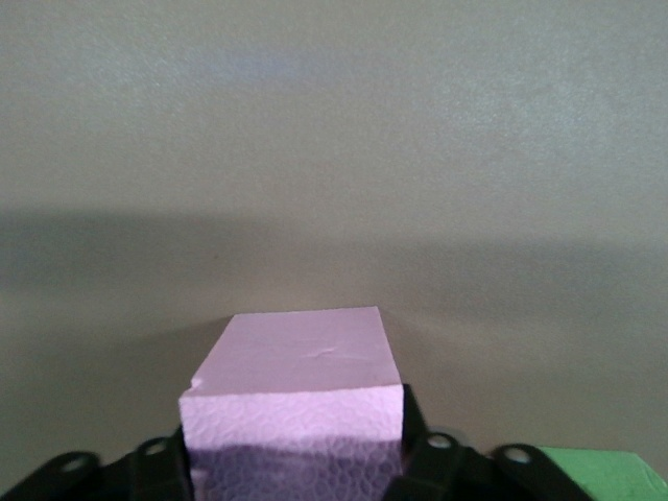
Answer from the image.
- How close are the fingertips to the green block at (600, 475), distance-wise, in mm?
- Roughly 129 mm
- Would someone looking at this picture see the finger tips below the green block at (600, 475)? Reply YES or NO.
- NO
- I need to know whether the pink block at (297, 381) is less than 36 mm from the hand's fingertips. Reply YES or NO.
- NO
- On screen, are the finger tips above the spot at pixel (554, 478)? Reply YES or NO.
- YES
